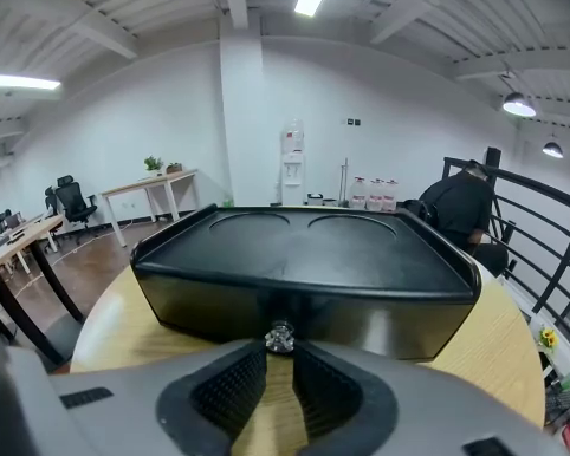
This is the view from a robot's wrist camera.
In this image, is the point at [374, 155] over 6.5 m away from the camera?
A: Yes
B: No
B
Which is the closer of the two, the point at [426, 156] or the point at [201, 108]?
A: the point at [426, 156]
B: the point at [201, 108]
B
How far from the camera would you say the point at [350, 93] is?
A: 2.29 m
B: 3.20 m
A
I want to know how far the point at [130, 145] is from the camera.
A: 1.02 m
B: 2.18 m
B
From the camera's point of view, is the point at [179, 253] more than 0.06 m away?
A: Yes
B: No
A
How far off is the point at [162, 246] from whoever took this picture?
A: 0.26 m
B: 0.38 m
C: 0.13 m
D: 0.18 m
C
